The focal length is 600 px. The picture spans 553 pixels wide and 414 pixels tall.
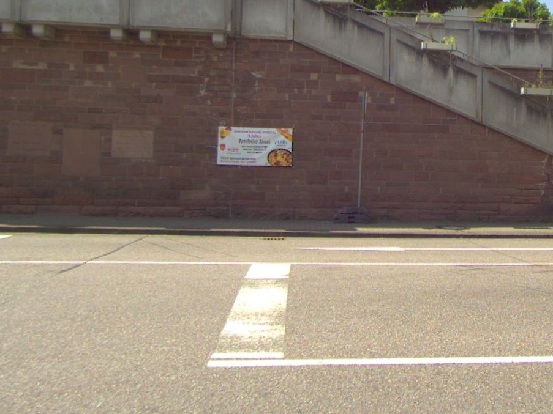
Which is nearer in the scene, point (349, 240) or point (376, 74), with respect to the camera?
point (349, 240)

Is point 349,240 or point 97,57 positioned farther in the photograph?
point 97,57

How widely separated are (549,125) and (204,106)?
8257mm

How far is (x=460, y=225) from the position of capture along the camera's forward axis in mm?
12630

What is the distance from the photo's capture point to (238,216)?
14092mm

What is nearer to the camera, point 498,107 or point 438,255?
point 438,255

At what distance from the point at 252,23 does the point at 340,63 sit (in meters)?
2.21

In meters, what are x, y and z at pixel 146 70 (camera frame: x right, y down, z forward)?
(-2.90, -3.02, 14.20)

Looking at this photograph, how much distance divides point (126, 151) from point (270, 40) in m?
4.09

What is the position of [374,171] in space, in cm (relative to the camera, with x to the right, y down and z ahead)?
(233, -80, 1418)

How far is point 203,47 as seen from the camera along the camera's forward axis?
1411 cm

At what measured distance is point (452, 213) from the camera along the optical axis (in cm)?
1417

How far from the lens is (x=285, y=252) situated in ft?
30.3

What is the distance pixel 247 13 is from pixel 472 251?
25.4 ft

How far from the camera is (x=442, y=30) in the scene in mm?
16299

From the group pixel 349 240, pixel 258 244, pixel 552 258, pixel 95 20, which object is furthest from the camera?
pixel 95 20

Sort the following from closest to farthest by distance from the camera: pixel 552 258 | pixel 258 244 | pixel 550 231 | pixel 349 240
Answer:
1. pixel 552 258
2. pixel 258 244
3. pixel 349 240
4. pixel 550 231

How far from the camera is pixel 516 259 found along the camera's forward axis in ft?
27.3

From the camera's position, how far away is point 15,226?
1255 centimetres

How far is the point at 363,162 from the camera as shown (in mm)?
14169

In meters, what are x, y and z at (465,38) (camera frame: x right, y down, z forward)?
(5.36, -4.60, 16.34)

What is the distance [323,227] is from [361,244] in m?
2.13

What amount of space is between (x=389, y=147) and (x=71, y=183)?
7237 mm
